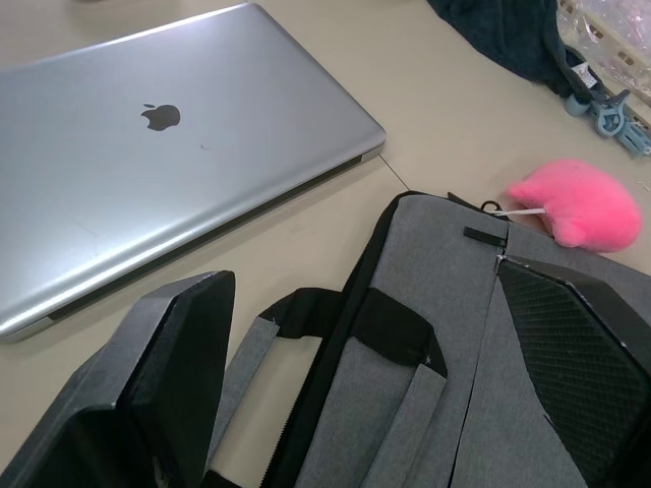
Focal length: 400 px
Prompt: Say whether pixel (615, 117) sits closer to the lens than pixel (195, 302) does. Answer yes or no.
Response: No

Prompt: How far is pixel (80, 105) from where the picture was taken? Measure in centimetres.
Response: 32.1

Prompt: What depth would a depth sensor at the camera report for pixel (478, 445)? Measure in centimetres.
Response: 21.1

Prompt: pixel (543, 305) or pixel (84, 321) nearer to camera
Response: pixel (543, 305)

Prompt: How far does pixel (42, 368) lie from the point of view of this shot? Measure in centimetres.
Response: 23.5

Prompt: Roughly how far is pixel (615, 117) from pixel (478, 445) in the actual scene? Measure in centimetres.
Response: 38.5

